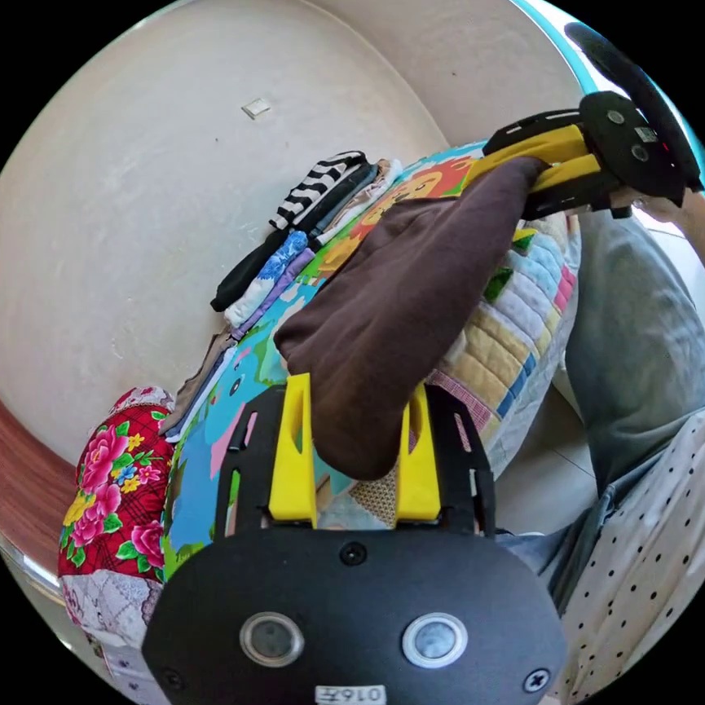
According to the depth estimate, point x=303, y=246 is 72.0 centimetres from the camera.
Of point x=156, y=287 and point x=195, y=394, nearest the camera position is point x=195, y=394.
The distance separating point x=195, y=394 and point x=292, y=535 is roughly 80.7 centimetres.
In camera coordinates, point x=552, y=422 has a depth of 57.0 centimetres.
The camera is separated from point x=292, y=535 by 4.5 centimetres.
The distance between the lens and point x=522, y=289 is 22.0 centimetres.
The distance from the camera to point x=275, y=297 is 75.2 centimetres.
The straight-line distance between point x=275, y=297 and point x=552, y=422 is 103.6 centimetres.
